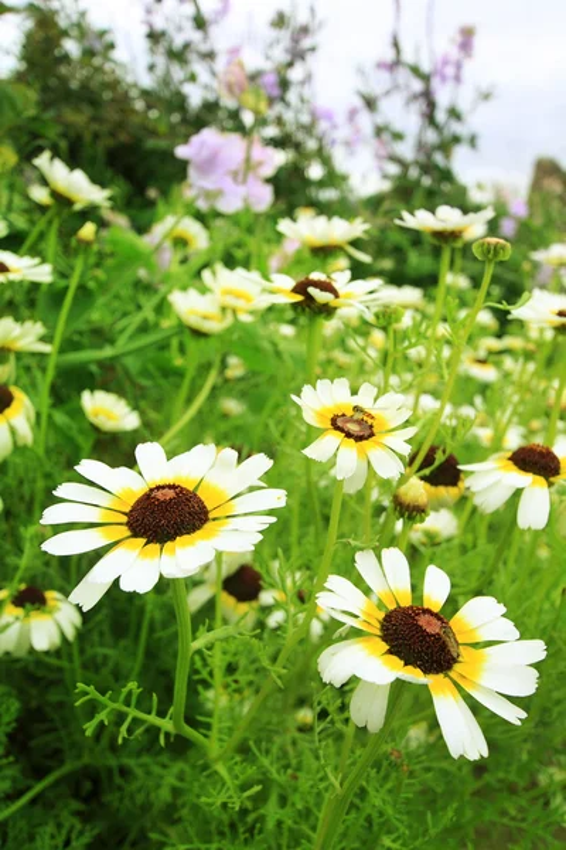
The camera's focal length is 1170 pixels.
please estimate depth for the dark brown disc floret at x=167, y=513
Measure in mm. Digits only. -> 275
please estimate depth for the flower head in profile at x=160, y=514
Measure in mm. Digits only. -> 275
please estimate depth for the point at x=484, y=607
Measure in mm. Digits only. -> 290
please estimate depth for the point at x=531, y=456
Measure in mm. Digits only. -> 360
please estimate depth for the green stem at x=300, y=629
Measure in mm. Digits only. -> 307
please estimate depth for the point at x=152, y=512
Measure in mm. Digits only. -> 277
